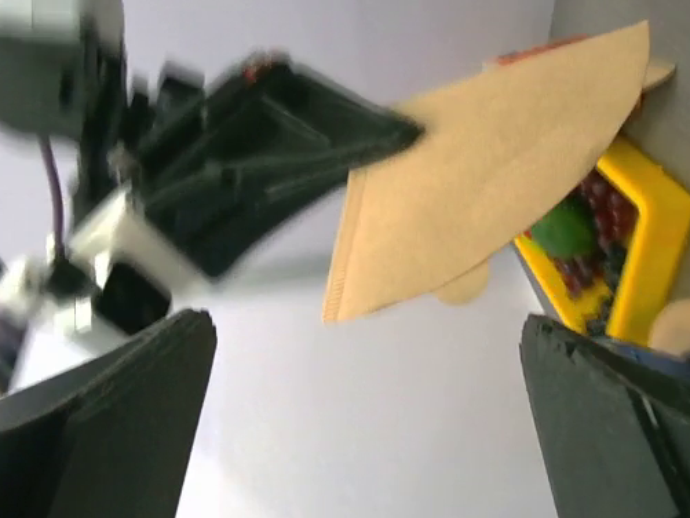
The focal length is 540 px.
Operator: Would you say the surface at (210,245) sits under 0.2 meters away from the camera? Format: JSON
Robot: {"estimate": false}
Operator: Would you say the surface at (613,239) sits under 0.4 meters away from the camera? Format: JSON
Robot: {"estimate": false}
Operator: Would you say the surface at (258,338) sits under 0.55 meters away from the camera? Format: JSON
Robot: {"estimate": false}
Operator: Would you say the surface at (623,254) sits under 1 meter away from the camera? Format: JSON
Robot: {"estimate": true}
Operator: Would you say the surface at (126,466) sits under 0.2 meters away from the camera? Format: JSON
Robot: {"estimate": true}
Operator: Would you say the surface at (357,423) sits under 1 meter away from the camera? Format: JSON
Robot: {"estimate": true}
